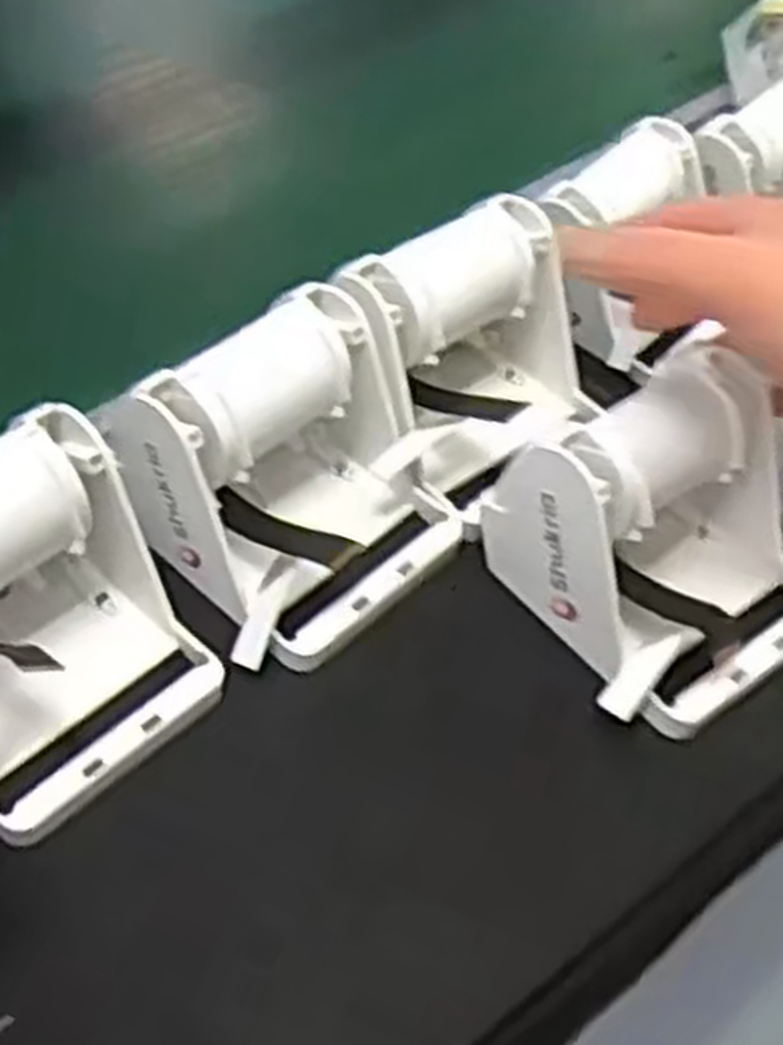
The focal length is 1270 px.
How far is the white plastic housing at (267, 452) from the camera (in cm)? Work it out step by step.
Opposite edges: (108, 405), (260, 670)
Physical span ≈ 10.6 cm
Apparent span = √((260 - 108)² + (670 - 405)²) = 305 px
Distance = focal length × physical span / apparent span = 1270 × 10.6 / 305 = 44.1 cm
